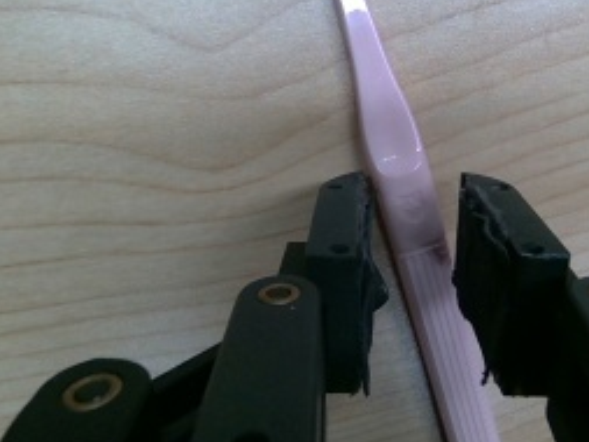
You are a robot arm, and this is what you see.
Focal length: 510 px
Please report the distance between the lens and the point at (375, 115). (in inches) It's 4 inches away.
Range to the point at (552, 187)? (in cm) The point at (552, 187) sits about 11 centimeters away.
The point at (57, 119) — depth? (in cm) The depth is 11 centimeters.
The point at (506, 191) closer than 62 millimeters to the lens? no
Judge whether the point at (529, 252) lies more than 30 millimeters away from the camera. yes
